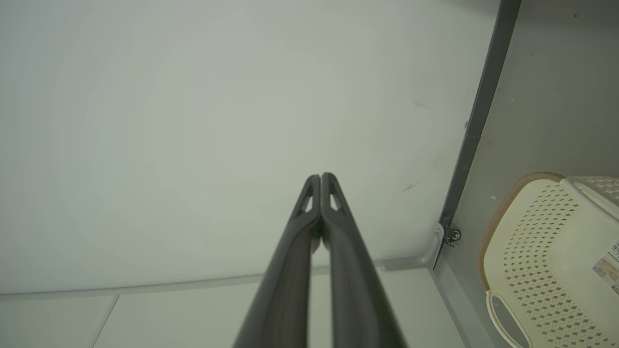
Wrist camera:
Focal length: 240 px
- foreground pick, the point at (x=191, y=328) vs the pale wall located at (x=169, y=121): the pale wall located at (x=169, y=121)
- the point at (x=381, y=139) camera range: 589 mm
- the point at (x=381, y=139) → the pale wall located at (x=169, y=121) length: 484 mm
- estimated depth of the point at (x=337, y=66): 478 mm
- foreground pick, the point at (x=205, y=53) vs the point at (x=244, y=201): the point at (x=205, y=53)
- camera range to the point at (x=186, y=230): 701 mm
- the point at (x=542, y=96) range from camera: 436 mm
